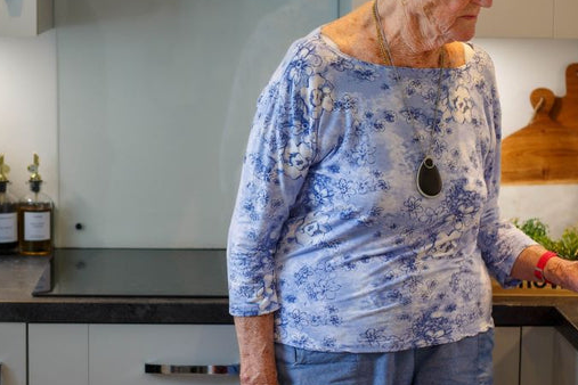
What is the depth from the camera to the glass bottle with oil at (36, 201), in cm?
277.7
